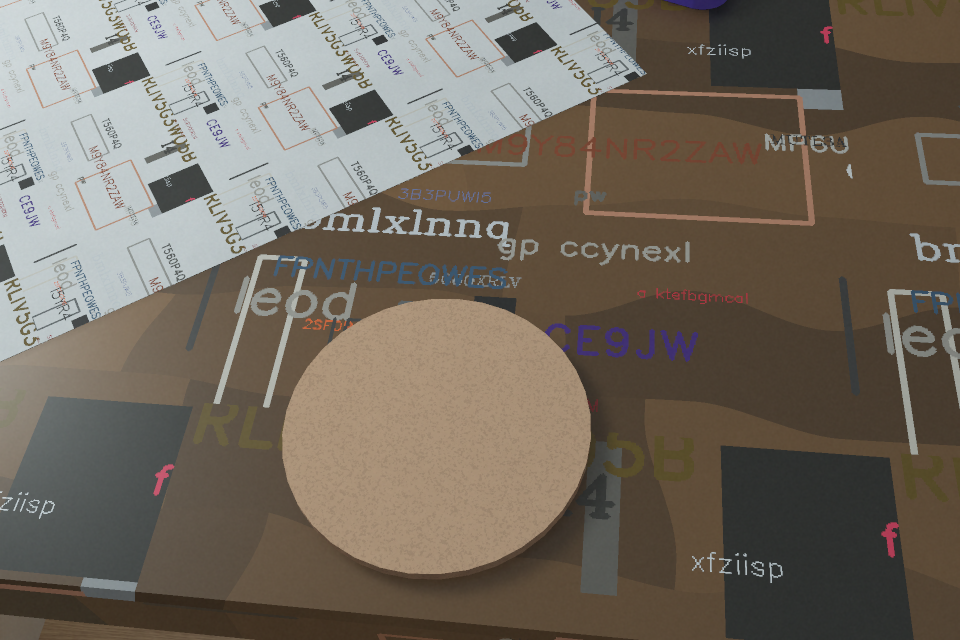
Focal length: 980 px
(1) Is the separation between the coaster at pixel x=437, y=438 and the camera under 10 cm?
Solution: no
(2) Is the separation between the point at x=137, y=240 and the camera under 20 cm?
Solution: no
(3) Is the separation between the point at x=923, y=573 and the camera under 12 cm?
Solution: no
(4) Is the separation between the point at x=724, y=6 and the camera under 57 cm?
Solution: yes
